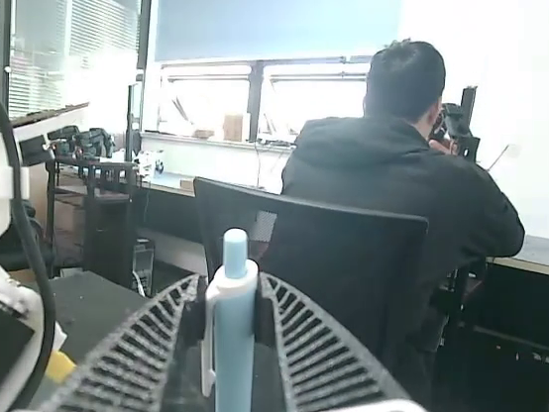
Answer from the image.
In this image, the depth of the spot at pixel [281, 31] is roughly 2.5 m.
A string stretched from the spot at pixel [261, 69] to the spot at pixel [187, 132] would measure 0.7 m.
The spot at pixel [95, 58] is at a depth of 3.0 m.
